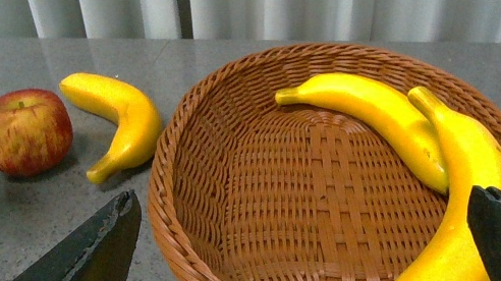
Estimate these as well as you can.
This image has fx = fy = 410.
Straight-line range from the fingertips to the banana at pixel (105, 97): 342 millimetres.
